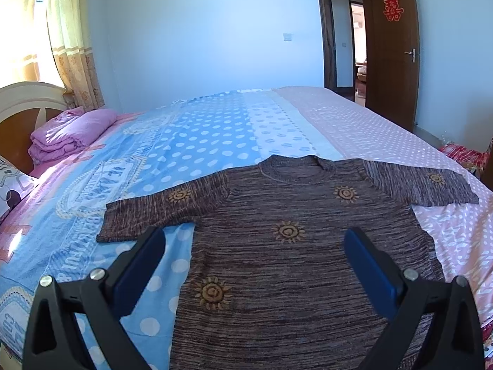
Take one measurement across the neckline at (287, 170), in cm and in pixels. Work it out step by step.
Actual size ≈ 18.0 cm
Edges: (260, 170), (335, 170)
Size in the image = 335 − 260 = 75 px
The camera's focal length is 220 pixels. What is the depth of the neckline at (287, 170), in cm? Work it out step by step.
Distance = focal length × actual size ÷ size in the image = 220 × 18.0 ÷ 75 = 52.8 cm
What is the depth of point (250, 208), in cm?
41.2
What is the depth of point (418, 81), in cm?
166.9
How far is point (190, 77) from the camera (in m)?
2.183
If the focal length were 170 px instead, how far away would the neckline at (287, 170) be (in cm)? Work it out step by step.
Distance = focal length × actual size ÷ size in the image = 170 × 18.0 ÷ 75 = 40.8 cm
